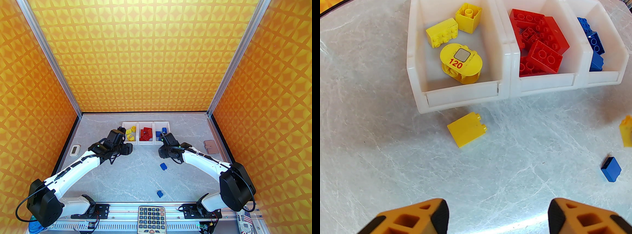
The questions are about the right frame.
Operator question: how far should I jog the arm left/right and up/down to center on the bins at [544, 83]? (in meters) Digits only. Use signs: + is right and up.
+0.083, +0.008
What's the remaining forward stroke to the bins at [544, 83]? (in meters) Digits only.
0.174
